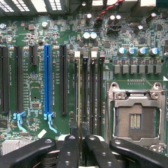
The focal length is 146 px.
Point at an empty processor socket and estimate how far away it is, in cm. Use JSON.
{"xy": [136, 118], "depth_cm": 19.0}
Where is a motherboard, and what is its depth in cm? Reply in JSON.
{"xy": [37, 35], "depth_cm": 19.7}
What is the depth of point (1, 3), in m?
0.17
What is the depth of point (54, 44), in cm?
19.6
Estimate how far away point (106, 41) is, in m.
0.19
